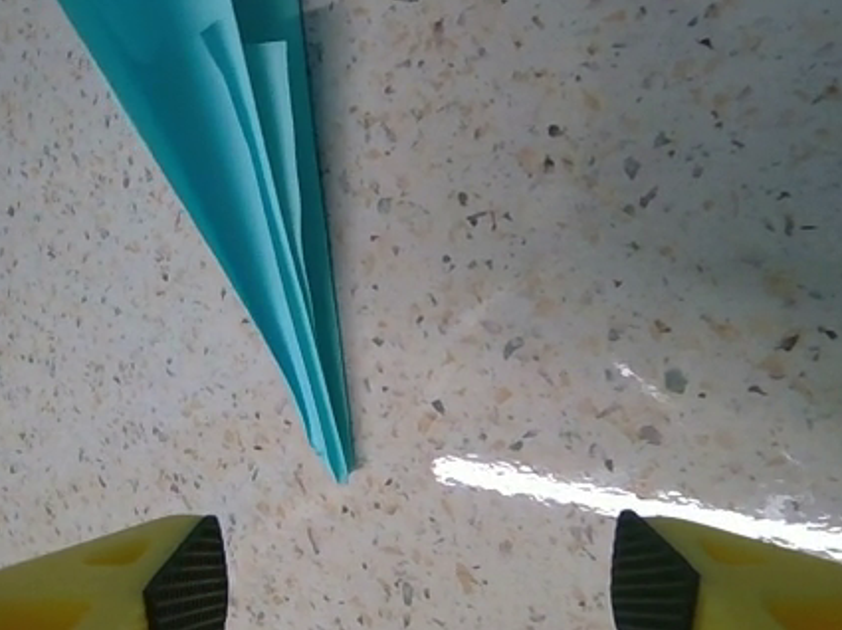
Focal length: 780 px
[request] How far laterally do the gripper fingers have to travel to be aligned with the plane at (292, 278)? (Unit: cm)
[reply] Left: 2.4 centimeters.
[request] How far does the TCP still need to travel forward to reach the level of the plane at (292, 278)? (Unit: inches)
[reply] 2.6 inches.
